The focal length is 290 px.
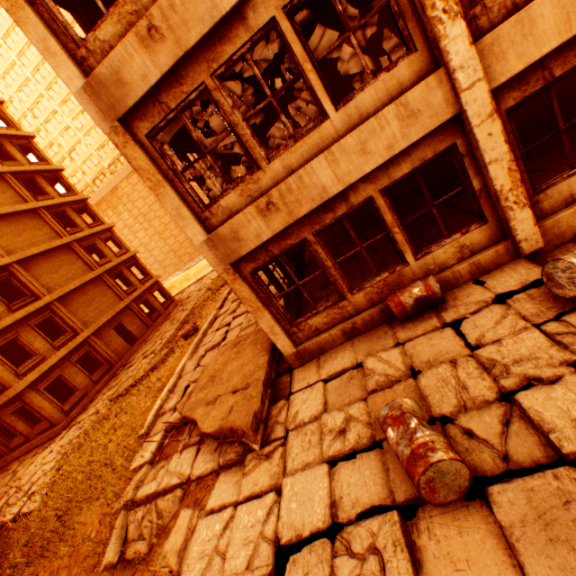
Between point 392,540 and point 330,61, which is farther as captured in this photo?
point 330,61

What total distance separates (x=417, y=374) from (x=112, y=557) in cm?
671

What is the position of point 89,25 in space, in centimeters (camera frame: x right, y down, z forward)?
(-399, -527, 579)

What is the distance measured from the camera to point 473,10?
4016mm

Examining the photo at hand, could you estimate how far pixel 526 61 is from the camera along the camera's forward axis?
411 centimetres

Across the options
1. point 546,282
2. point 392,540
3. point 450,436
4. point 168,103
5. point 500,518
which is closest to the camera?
point 500,518

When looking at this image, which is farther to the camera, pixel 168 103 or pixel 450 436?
pixel 168 103

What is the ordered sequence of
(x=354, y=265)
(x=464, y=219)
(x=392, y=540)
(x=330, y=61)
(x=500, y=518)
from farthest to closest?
(x=330, y=61)
(x=354, y=265)
(x=464, y=219)
(x=392, y=540)
(x=500, y=518)

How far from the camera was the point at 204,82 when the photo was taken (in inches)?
180

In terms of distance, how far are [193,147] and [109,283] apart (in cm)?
2031

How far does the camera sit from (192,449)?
6.52 meters

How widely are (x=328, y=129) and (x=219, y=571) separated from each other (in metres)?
6.60

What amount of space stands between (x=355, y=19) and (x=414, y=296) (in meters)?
9.34

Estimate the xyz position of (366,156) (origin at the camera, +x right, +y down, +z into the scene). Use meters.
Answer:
(1.30, -2.17, 4.75)

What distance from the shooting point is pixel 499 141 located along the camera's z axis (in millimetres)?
4473

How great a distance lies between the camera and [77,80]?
4586 millimetres

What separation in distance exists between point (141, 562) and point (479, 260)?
26.5 ft

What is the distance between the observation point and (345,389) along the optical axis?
16.8ft

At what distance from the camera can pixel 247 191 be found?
17.1 ft

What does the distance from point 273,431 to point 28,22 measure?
25.0 feet

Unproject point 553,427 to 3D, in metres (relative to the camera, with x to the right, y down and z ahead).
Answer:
(2.65, 1.39, 2.87)

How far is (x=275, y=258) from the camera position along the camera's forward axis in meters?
5.78

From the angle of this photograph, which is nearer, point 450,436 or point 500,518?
point 500,518
